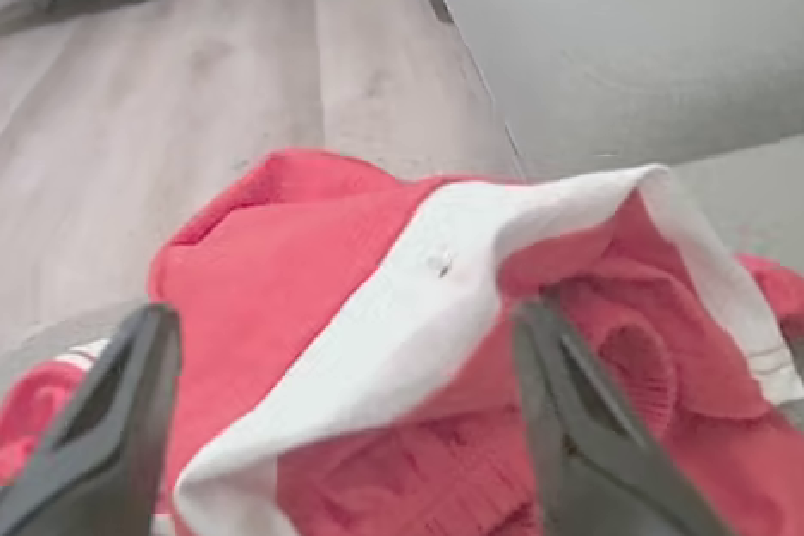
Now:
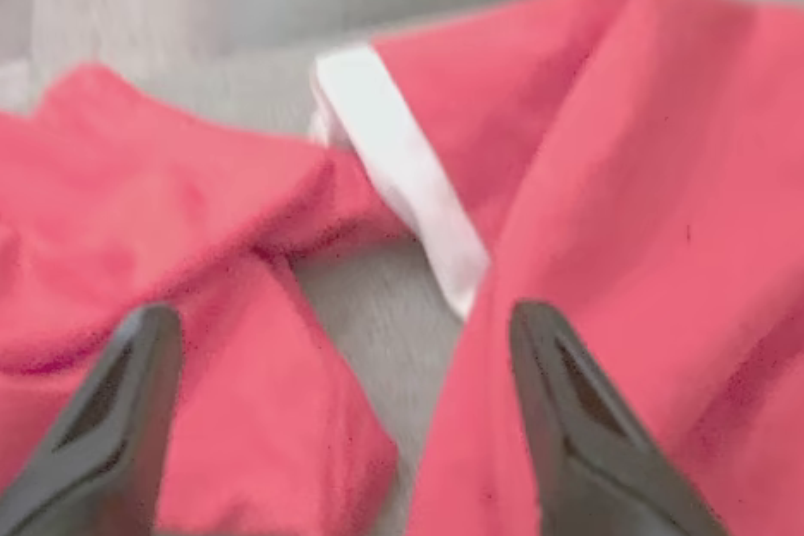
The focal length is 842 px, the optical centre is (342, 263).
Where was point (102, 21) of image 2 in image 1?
[386, 149]
